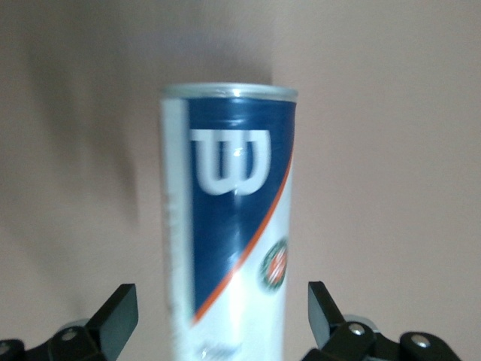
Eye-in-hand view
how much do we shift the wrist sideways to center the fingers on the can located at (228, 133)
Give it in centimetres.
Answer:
0.5 cm to the right
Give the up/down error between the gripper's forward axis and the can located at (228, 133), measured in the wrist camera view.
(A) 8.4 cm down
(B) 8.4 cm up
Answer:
B
